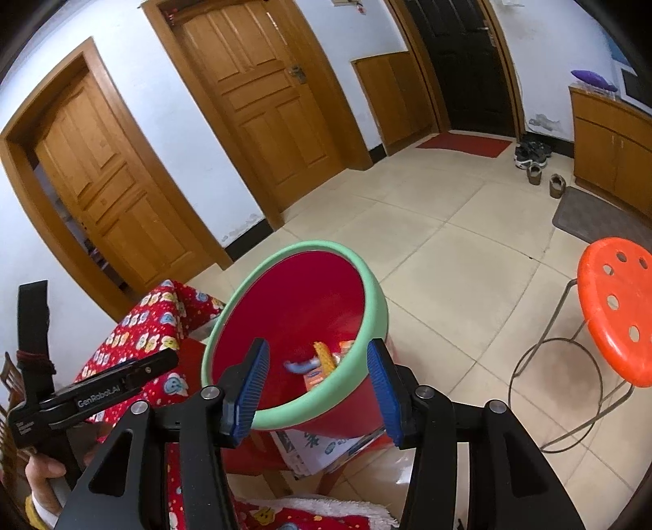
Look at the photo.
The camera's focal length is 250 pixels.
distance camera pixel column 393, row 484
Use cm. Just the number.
45.3

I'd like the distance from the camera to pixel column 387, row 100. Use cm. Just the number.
165.1

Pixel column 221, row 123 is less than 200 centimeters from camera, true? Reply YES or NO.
YES

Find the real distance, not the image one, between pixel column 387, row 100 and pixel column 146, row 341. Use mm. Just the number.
2229

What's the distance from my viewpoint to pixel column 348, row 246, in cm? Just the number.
125.7

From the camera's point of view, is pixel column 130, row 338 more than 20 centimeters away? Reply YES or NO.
YES

